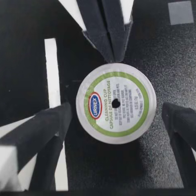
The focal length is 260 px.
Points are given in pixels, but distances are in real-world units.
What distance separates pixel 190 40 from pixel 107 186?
0.432 ft

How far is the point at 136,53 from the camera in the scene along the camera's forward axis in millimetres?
206

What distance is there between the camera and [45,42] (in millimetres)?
212

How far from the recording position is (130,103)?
165 millimetres

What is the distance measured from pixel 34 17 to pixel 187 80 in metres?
0.13

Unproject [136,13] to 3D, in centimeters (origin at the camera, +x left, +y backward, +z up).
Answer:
(-3.1, -20.9, 6.9)

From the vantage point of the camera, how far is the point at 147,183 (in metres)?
0.20

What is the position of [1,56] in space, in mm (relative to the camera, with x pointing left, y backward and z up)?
(77, -214, 33)

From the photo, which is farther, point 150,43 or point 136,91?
point 150,43

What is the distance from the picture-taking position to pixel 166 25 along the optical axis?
20.6 cm

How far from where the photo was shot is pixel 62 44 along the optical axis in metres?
0.21

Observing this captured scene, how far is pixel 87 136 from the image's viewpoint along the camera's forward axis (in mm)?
203

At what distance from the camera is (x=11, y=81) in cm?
21.1

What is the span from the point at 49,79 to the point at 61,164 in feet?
0.22

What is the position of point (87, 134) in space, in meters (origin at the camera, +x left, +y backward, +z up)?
(0.008, -0.203, -0.029)

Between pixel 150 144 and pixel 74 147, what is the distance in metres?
0.06

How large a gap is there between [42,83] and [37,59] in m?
0.02

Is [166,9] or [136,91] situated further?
[166,9]

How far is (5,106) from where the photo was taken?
0.21 metres
